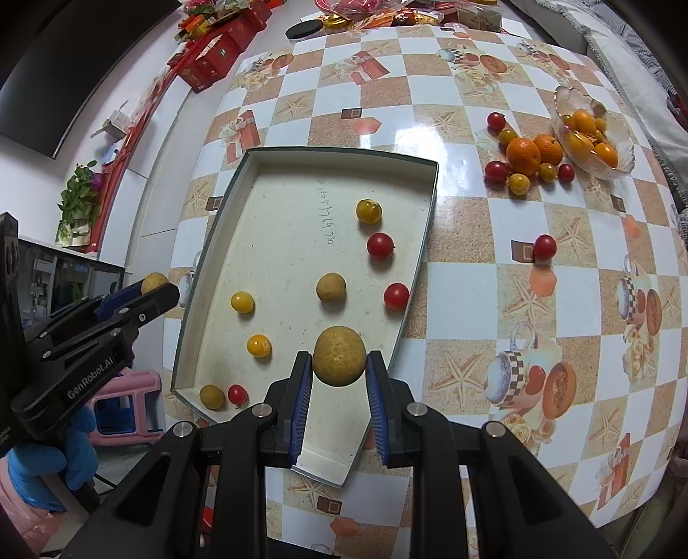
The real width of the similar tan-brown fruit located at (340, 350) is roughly 2.3cm.
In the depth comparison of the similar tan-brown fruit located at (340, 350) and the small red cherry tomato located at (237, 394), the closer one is the similar tan-brown fruit.
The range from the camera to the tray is 26.3cm.
